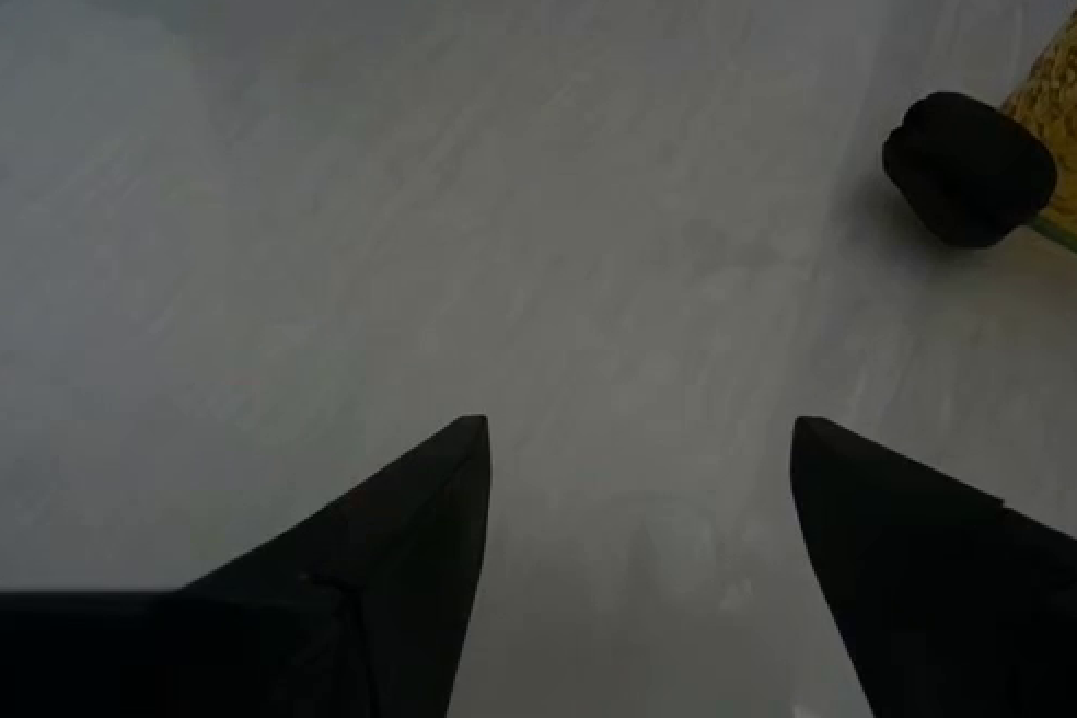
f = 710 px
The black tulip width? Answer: 4.4 cm
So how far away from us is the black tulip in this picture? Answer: 18.6 cm
